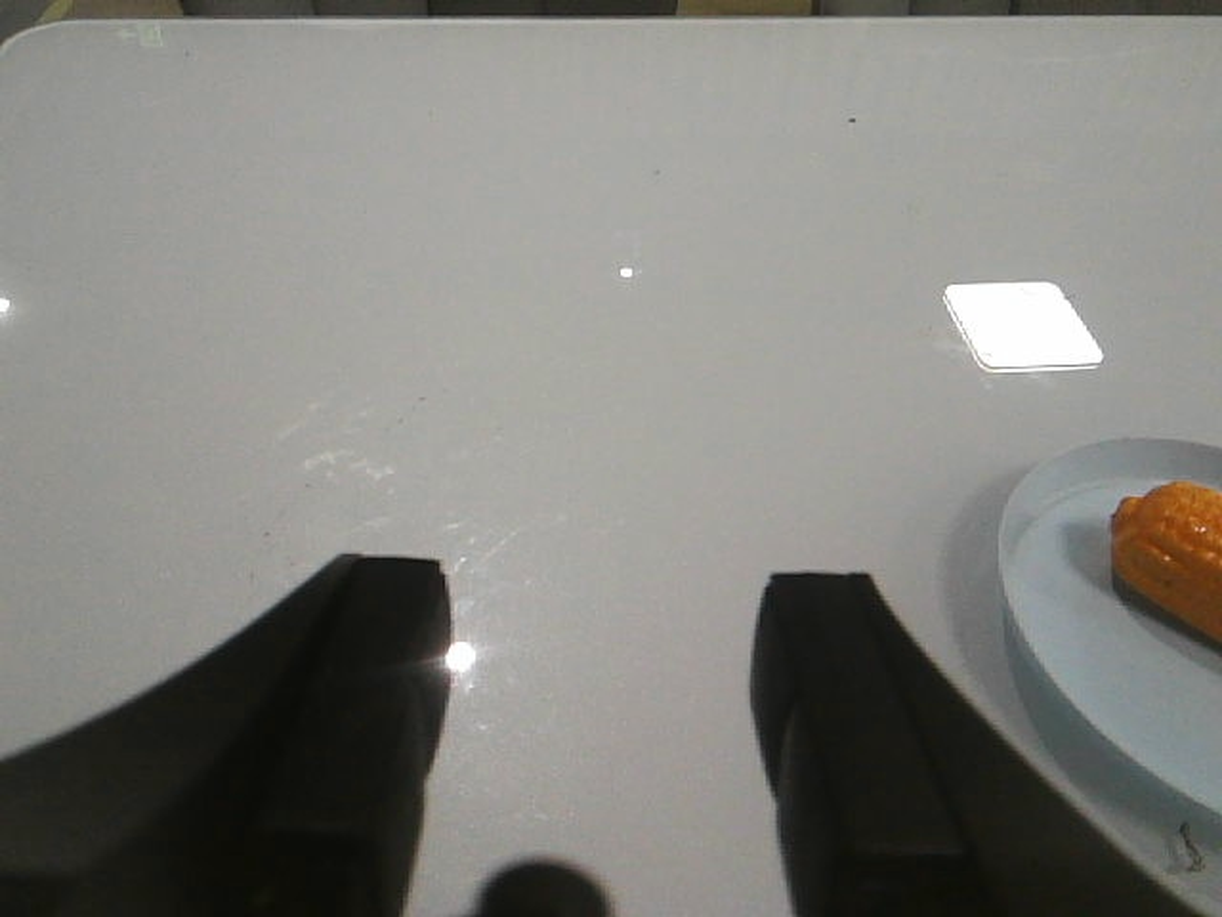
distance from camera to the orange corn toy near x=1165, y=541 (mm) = 363
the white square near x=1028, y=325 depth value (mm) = 517
